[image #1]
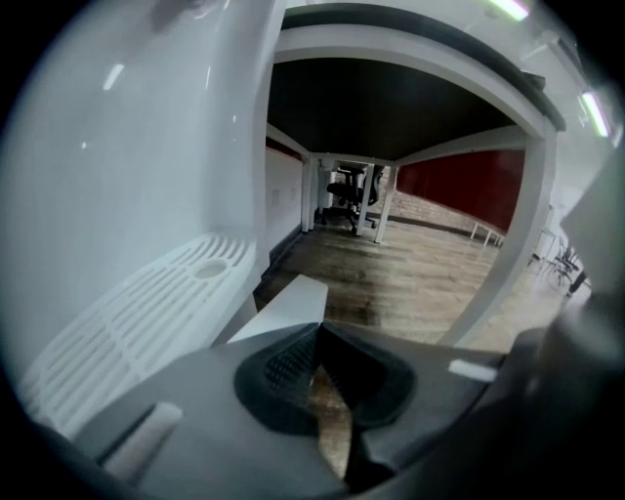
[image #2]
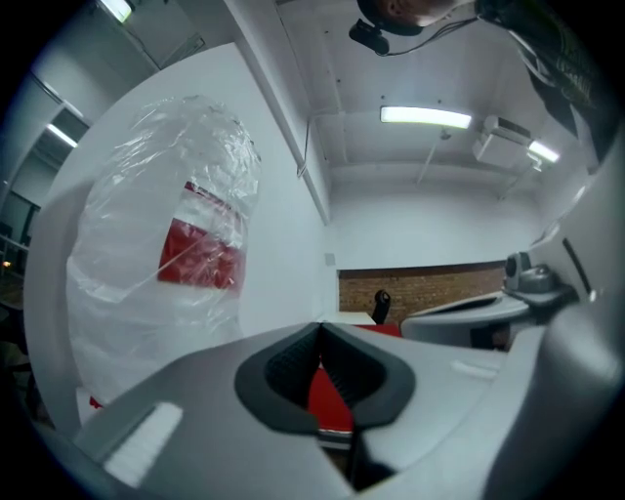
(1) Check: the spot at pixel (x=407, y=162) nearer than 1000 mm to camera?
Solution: No.
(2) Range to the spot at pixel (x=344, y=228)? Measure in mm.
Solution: Around 2285 mm.
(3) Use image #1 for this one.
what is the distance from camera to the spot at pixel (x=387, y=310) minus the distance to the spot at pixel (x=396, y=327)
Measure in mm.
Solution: Around 86 mm.
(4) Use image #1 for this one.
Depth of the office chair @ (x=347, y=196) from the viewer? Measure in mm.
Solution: Around 1524 mm.
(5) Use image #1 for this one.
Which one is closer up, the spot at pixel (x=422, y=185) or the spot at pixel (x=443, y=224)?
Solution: The spot at pixel (x=422, y=185).
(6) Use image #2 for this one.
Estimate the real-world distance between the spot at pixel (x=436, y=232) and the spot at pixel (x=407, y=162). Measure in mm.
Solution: Around 1227 mm.
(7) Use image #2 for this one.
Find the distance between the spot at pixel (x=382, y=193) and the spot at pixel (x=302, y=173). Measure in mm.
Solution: Around 1739 mm.
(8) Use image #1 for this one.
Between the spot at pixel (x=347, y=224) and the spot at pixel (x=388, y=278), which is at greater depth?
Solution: The spot at pixel (x=347, y=224).
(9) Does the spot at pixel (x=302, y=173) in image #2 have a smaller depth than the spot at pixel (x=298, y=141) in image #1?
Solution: No.
